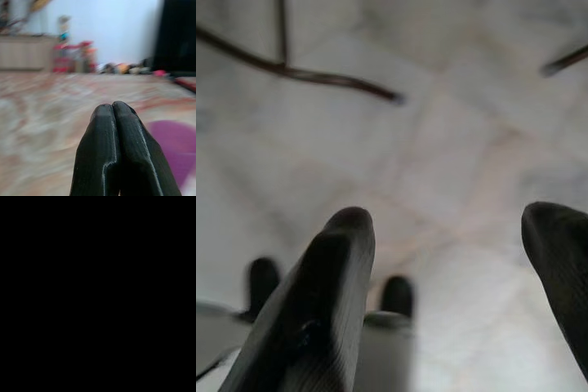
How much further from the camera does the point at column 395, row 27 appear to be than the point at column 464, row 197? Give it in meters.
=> 0.150
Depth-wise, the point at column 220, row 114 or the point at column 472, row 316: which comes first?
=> point at column 472, row 316
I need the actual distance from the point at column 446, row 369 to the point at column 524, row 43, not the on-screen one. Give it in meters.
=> 0.763
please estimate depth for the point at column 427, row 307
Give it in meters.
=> 0.640
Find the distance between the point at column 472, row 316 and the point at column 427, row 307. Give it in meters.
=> 0.089
